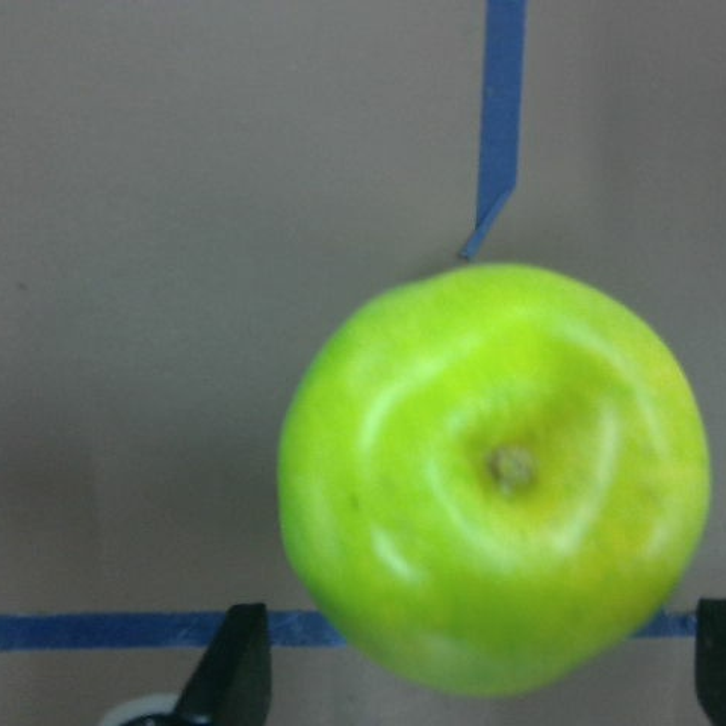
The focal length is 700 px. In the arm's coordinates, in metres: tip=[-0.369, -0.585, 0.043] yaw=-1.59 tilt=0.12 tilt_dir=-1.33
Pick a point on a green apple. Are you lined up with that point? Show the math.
Green apple: at (495, 460)
Spot straight below the gripper: (477, 617)
Offset right in the picture ~ 0.001 m
Offset up in the picture ~ 0.041 m
Picture right, in the arm's axes = (cos(yaw), sin(yaw)) = (cos(-1.59), sin(-1.59)) = (-0.019, -1.000)
Picture up, in the arm's axes = (-sin(yaw), cos(yaw)) = (1.000, -0.019)
Move = offset right * picture right + offset up * picture up = 0.001 * (-0.019, -1.000) + 0.041 * (1.000, -0.019) = (0.041, -0.002) m
Goal = tip + move = (-0.369, -0.585) + (0.041, -0.002) = (-0.328, -0.587) m
Length of the move = sqrt(0.041**2 + (-0.002)**2) = 0.041 m
Lined up (within 0.02 m)? 0.041 >= 0.02, so no
